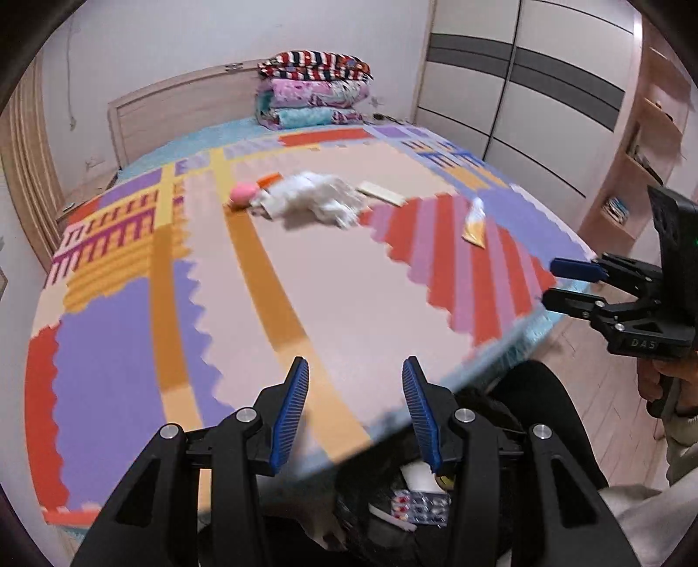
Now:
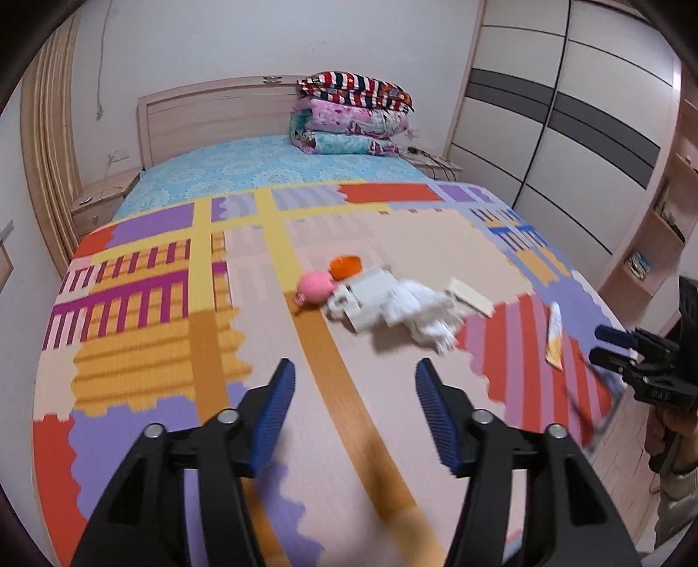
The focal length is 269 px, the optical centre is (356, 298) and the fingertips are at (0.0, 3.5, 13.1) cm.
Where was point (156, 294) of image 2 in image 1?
[131, 226]
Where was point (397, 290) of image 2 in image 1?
[297, 179]
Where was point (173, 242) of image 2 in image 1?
[145, 194]
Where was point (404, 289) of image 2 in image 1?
[303, 177]
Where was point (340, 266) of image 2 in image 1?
[264, 180]
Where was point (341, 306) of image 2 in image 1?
[260, 202]
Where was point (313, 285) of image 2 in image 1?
[239, 192]
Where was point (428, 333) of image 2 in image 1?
[326, 209]
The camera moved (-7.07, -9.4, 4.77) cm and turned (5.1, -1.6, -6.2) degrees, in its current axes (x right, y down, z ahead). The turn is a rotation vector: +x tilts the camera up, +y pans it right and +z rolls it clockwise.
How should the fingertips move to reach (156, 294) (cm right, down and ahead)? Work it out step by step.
Match in image 1: (131, 226)
Lens distortion: too large to triangulate
Depth ≈ 20.4 cm
Right of the camera ≈ -19.1 cm
Down from the camera ≈ -0.4 cm
Offset = (right, down, depth) - fingertips = (-19.1, -0.4, 20.4) - (0.0, 3.5, 13.1) = (-19.1, -3.9, 7.3) cm
Between the fingers? no
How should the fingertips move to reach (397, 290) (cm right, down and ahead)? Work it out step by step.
Match in image 1: (297, 179)
Lens distortion: too large to triangulate
Depth ≈ 19.9 cm
Right of the camera = (x - centre x) * depth / focal length = (397 - 356) * 19.9 / 269 = 3.0 cm
Down from the camera = (y - centre y) * depth / focal length = (290 - 298) * 19.9 / 269 = -0.6 cm
Offset = (right, down, depth) - fingertips = (3.0, -0.6, 19.9) - (0.0, 3.5, 13.1) = (3.0, -4.1, 6.8) cm
Between the fingers? no
